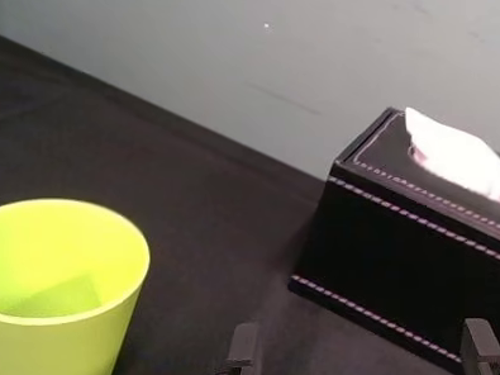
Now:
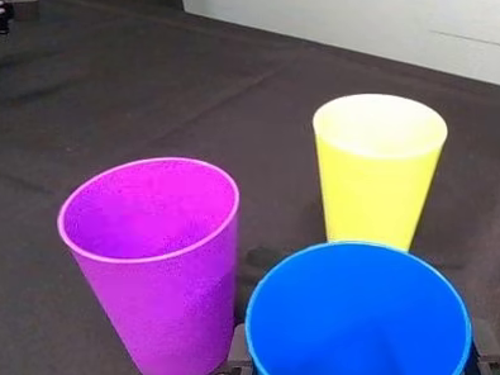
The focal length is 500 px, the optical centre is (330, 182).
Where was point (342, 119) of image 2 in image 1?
[14, 234]
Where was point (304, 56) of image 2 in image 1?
[73, 95]
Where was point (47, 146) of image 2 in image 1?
out of view
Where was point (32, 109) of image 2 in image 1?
out of view
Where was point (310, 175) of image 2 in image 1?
hidden
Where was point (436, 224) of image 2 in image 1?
[157, 356]
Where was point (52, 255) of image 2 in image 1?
out of view
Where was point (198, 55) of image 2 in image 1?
out of view
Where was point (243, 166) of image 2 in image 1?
out of view
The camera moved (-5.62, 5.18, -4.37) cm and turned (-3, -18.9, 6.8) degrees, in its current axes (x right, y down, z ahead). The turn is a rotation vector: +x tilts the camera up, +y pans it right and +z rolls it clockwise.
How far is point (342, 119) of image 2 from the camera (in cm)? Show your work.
Match in image 1: (14, 234)
Lens distortion: small
With the camera's turn undone = (14, 234) rotated by (3, 18.9, -6.8) degrees = (217, 226)
Shift in x = 217 - 342 = -125 px
Pixels from centre = 217 - 330 = -113 px
Depth = (focal length · move right - pixels from centre · move ahead) / shift = (500 · (-5.62) - (-113) · (-4.37)) / (-125) = (-2810 - 493.81) / (-125) = -3303.81 / (-125) = 26.4 cm
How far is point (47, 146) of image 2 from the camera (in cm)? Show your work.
Match in image 1: out of view, so can't triangulate
Depth by eye ≈ 37.1 cm
